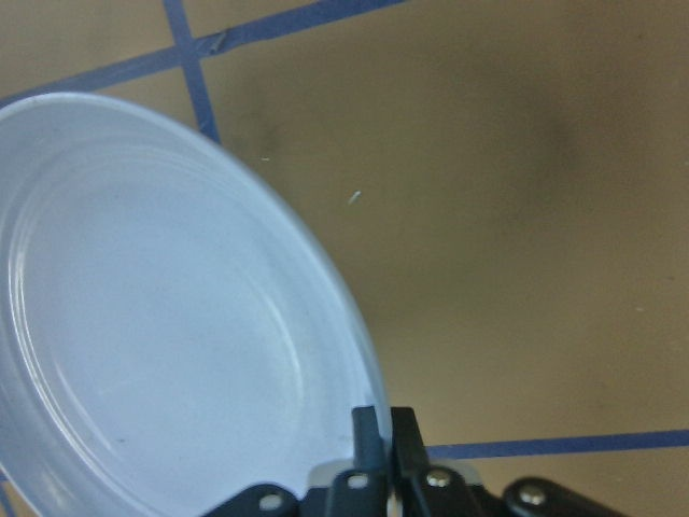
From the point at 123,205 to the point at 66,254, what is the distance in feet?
0.121

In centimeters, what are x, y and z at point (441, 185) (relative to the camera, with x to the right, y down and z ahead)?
(4.6, -3.5, 24.2)

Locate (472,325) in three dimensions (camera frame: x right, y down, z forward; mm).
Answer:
(64, 34, 257)

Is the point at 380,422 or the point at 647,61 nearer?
the point at 380,422

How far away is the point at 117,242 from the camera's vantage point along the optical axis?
0.589ft

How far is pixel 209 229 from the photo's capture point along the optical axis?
0.160m

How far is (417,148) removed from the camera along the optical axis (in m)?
0.239

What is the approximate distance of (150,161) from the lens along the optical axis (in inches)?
6.42

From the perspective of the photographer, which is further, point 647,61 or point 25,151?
point 647,61

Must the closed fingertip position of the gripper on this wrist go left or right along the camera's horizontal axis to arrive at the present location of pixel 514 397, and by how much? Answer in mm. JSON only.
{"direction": "right", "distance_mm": 76}

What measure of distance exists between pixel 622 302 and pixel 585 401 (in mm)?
56

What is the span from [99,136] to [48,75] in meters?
0.142

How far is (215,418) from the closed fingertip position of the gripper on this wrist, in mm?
68

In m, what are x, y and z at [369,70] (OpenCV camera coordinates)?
(0.011, -0.088, 0.234)

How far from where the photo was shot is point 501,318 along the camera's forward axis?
0.253 meters

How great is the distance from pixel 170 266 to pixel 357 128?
0.115 metres

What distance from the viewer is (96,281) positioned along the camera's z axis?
0.621 ft

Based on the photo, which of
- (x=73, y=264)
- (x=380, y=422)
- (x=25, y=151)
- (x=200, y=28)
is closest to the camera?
(x=380, y=422)

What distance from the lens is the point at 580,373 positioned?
0.830ft

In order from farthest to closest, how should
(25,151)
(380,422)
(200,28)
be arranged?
(200,28) → (25,151) → (380,422)

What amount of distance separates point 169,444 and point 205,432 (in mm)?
22

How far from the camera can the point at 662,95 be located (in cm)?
21.3

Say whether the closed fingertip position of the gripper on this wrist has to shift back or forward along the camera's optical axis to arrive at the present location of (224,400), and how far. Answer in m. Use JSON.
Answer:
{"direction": "forward", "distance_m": 0.026}

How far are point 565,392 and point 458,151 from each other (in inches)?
5.32

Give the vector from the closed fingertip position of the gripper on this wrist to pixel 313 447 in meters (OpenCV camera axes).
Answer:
(-0.023, 0.006, 0.009)

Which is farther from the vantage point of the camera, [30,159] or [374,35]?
[374,35]

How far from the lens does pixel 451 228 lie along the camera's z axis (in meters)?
0.246
